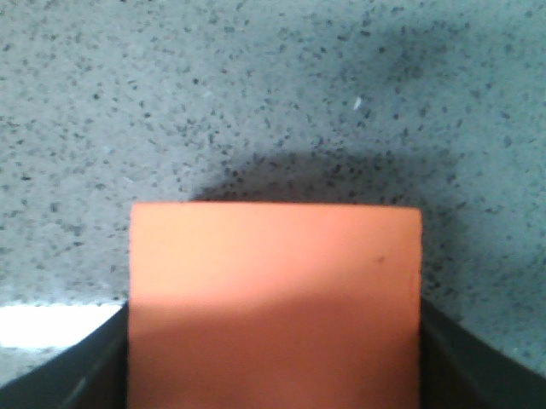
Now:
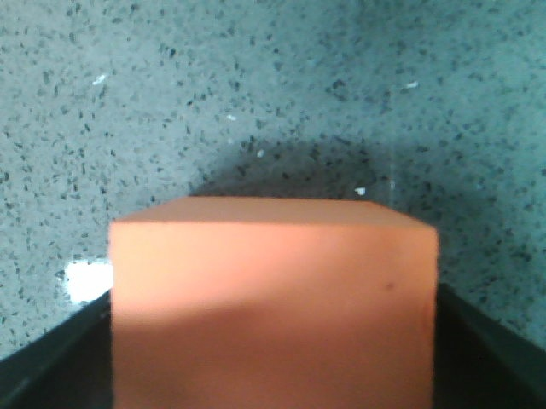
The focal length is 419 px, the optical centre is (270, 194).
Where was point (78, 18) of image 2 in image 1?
out of view
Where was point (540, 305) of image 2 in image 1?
out of view
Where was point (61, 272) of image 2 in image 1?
out of view
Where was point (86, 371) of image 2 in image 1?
on the gripper
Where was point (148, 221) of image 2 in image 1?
moved
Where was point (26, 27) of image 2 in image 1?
out of view
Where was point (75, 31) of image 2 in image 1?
out of view
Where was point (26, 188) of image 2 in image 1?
out of view
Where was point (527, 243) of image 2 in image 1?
out of view
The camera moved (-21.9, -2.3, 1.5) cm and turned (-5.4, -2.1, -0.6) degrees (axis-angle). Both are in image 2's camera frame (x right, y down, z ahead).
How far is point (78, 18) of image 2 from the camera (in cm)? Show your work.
Match in image 1: out of view, so can't triangulate
Estimated depth ≈ 13.5 cm
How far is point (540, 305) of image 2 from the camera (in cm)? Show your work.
Match in image 1: out of view, so can't triangulate
Estimated depth ≈ 13.7 cm
